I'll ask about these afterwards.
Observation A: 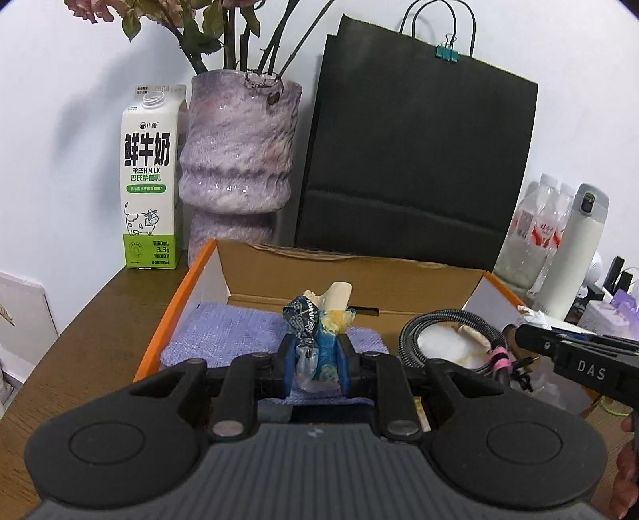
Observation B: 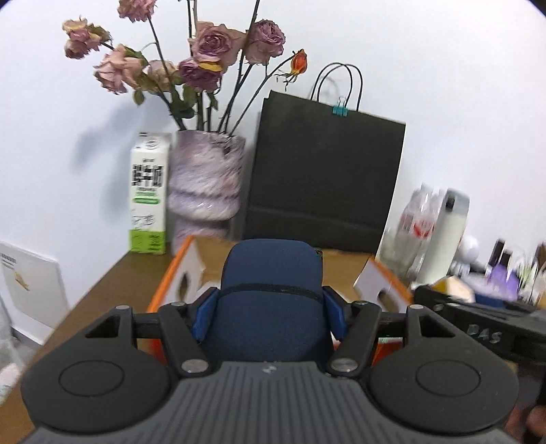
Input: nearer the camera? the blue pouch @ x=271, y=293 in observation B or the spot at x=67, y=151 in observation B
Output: the blue pouch @ x=271, y=293 in observation B
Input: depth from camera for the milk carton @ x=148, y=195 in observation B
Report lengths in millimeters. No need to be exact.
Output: 428mm
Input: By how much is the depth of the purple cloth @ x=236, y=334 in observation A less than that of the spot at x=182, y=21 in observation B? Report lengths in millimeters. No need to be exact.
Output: 214mm
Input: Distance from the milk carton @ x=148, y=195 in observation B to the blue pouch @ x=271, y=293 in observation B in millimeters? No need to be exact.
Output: 388mm
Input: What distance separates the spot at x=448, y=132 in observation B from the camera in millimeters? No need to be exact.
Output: 493mm
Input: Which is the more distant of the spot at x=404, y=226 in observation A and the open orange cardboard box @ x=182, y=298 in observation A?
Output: the spot at x=404, y=226 in observation A
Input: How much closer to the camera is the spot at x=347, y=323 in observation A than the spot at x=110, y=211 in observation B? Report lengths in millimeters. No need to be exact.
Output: 378mm
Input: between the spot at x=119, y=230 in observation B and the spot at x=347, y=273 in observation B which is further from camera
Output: the spot at x=119, y=230 in observation B
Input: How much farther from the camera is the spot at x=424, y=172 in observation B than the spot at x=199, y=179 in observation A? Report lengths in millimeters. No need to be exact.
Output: 249mm
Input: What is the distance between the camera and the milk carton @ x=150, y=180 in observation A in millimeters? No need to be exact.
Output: 299mm
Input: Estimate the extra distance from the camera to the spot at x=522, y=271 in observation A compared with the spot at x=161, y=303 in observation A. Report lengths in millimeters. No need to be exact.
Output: 70mm
